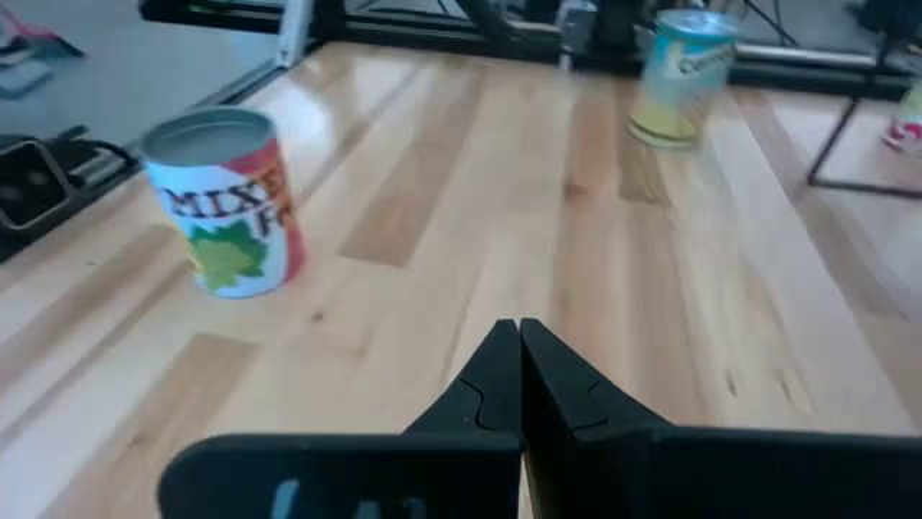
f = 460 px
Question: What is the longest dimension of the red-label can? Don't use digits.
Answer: One hundred one millimetres

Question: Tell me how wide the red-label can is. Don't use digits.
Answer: Fifty-six millimetres

